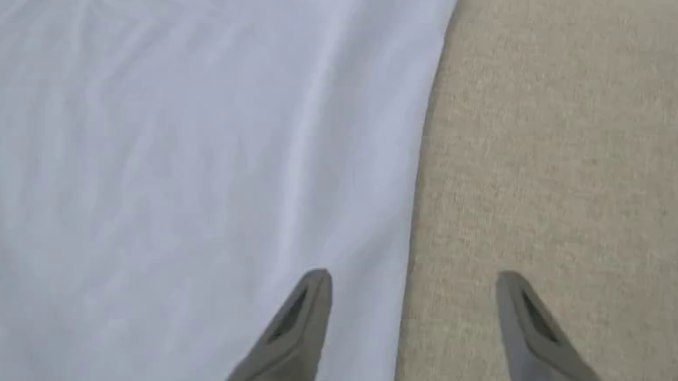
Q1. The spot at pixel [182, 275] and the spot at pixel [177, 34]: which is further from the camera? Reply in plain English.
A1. It's the spot at pixel [177, 34].

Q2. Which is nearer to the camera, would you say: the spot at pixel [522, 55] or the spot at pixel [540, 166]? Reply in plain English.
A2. Closer: the spot at pixel [540, 166]

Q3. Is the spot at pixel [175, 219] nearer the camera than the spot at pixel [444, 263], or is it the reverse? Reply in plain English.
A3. The spot at pixel [444, 263] is closer to the camera.

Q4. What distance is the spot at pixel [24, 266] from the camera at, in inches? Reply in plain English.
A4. Somewhere near 9.8 inches.

